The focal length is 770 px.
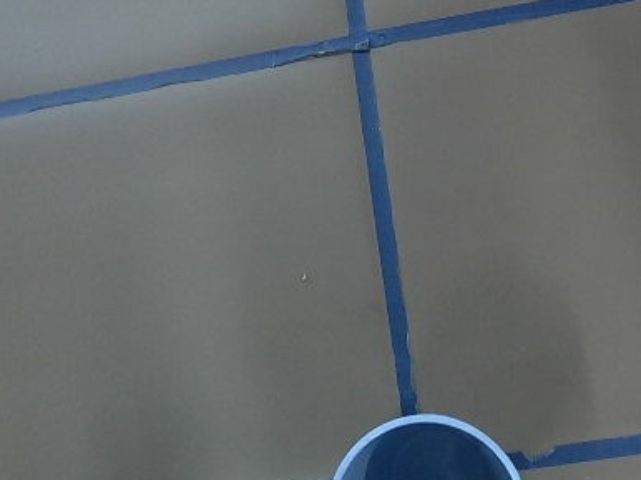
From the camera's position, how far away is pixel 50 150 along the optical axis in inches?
17.89

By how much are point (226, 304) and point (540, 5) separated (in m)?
0.23

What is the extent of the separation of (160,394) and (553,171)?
0.795 feet

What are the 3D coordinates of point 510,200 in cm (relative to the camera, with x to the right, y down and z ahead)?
(10.1, -2.1, 40.3)

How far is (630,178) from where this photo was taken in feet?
1.29

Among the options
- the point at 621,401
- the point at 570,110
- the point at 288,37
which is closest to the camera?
the point at 621,401

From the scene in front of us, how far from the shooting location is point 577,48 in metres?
0.41

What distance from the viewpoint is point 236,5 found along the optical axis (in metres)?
0.45

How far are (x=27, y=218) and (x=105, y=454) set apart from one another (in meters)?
0.14

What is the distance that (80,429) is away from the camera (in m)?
0.43

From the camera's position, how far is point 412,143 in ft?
1.37

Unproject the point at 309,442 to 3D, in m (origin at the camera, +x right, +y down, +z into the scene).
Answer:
(-0.006, 0.107, 0.406)

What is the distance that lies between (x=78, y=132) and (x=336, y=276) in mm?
169

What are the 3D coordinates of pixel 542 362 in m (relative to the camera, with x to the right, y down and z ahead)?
(0.114, 0.064, 0.389)

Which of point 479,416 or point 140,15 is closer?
point 479,416

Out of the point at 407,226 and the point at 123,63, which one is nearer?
the point at 407,226

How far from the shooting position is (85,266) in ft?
1.45

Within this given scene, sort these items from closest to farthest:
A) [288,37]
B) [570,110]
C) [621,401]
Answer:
[621,401] < [570,110] < [288,37]

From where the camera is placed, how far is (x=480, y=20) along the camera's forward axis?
16.51 inches

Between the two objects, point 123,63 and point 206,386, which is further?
point 123,63

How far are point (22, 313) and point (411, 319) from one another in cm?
21.6

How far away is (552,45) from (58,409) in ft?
1.09

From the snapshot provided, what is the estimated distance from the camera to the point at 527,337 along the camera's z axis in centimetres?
39.2
